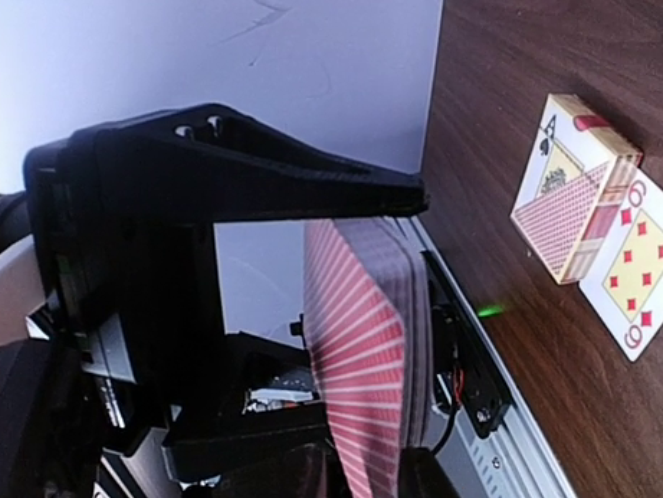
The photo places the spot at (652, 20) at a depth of 18.0 cm.
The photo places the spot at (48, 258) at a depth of 11.6 cm.
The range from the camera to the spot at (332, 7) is 43.8 cm.
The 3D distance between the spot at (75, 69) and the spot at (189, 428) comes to 43.9 cm.
